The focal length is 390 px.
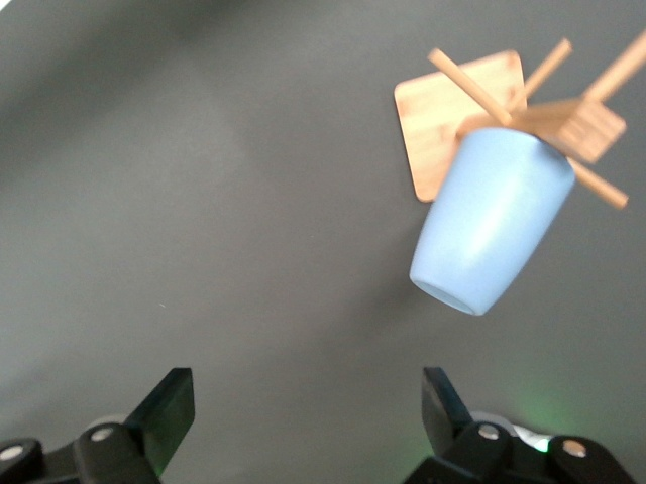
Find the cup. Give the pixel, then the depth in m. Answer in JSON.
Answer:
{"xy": [493, 221], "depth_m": 0.226}

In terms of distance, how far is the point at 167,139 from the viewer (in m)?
0.582

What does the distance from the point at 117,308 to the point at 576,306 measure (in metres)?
0.736

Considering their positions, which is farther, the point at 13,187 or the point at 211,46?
the point at 13,187

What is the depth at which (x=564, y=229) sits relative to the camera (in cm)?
53.1

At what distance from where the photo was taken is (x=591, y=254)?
1.752ft

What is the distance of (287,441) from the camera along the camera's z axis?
0.701 meters

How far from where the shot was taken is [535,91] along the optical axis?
0.490m

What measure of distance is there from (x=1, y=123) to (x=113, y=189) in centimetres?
20.7

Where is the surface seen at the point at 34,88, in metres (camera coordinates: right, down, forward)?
(-0.446, -0.238, 0.593)

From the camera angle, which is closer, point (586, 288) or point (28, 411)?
point (586, 288)

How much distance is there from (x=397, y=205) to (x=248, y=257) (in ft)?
0.795

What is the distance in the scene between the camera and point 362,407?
65.8cm

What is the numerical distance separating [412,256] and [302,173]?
0.658 feet

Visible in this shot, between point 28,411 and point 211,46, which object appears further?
point 28,411

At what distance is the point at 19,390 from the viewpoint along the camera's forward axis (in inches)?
30.30

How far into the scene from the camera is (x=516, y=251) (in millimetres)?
231

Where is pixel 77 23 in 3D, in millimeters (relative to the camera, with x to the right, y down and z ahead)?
(-357, -316, 556)
